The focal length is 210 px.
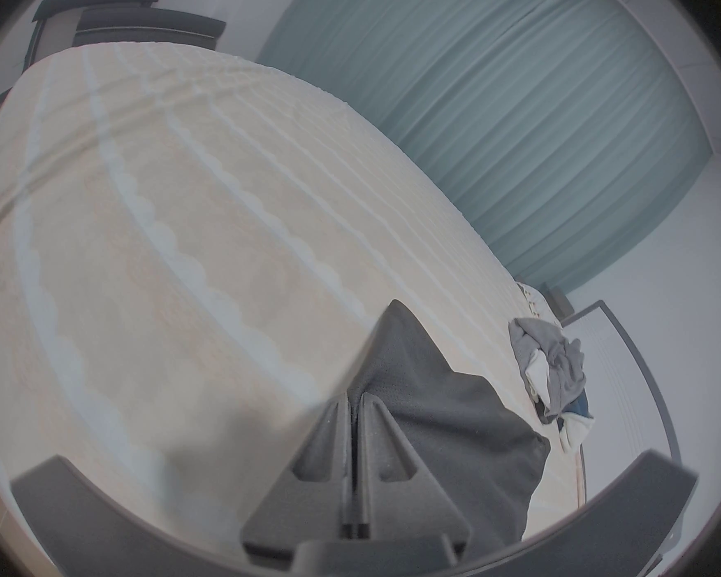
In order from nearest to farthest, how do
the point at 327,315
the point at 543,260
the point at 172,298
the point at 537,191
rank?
the point at 172,298 < the point at 327,315 < the point at 537,191 < the point at 543,260

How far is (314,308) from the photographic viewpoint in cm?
13.9

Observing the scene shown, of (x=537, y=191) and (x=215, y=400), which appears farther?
(x=537, y=191)

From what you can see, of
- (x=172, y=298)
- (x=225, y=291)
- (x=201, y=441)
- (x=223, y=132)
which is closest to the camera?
(x=201, y=441)

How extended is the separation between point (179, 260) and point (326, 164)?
0.253 m

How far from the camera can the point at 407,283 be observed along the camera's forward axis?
237mm

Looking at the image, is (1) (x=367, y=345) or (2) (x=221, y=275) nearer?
(2) (x=221, y=275)

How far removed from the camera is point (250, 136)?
0.666ft

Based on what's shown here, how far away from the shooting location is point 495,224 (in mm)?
1317

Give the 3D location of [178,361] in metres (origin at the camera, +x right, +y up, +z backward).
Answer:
(-0.081, -0.033, -0.073)

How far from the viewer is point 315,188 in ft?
0.730

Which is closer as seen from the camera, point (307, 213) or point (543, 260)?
point (307, 213)

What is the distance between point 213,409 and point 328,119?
25.02 inches

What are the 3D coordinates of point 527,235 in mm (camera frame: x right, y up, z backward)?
(1174, 373, -1254)

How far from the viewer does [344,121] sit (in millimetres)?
583

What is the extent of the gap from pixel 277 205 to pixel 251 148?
0.096 meters

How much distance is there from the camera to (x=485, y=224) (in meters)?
1.345

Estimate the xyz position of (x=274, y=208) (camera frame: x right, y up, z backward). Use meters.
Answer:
(-0.072, 0.067, -0.165)

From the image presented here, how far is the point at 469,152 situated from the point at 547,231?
767 mm

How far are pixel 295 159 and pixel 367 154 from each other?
309mm

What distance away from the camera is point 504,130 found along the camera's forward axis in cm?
100.4

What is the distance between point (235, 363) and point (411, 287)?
0.631ft

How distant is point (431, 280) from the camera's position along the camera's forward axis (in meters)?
0.284
